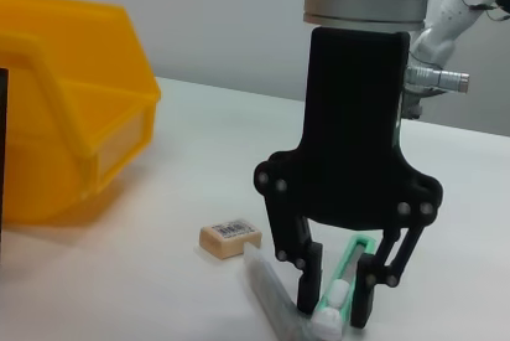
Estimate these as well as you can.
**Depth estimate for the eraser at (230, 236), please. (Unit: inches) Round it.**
18

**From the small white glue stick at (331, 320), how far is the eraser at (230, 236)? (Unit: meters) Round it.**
0.09

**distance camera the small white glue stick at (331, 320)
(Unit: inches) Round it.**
15

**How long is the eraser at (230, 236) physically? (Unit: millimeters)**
39

